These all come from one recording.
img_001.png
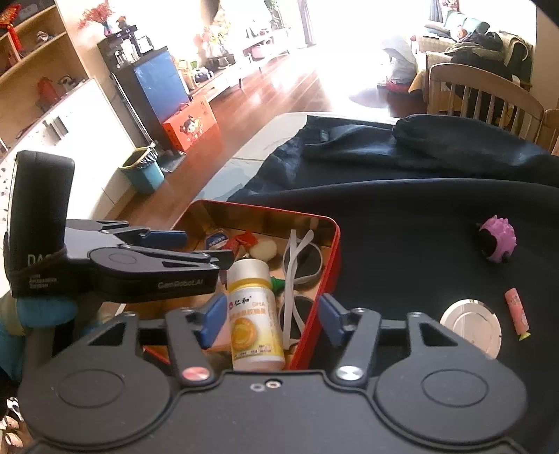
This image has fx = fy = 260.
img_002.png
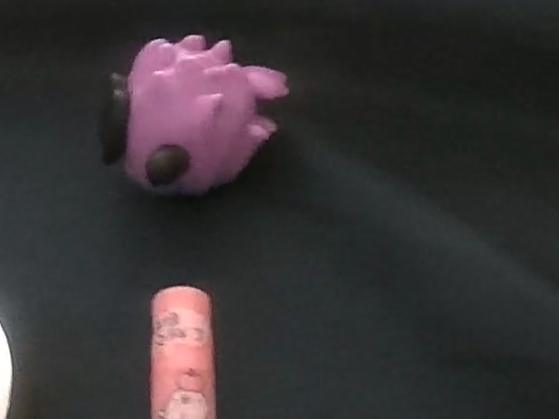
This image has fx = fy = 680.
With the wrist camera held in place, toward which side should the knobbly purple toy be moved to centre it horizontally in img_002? right
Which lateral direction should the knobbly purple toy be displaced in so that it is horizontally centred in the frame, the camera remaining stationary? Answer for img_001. left
